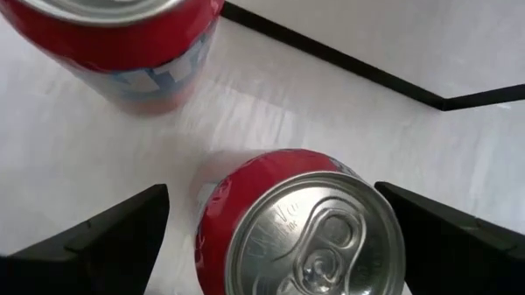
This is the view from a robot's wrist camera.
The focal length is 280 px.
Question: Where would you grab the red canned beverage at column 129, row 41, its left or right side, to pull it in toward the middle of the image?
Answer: Right

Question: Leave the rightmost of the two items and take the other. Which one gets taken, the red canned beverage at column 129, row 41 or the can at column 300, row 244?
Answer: The red canned beverage

